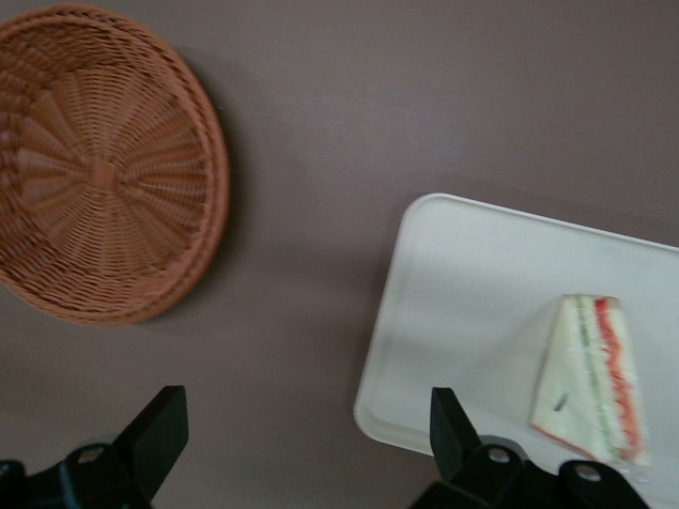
- Please report the distance between the lens and the spot at <319, 476>. [inches]
- Roughly 18.2 inches
- Find the cream-beige tray. Give the pixel, then the depth in inches.
- <467, 287>, 15.9 inches
- Does the gap between the lens and the sandwich exceed 30 inches? (Y/N)
- N
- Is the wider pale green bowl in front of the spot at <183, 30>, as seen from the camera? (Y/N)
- I can't see the wider pale green bowl here.
- How far does the spot at <515, 61> lie from the point of view of this shot? [inches]
- Roughly 14.5 inches
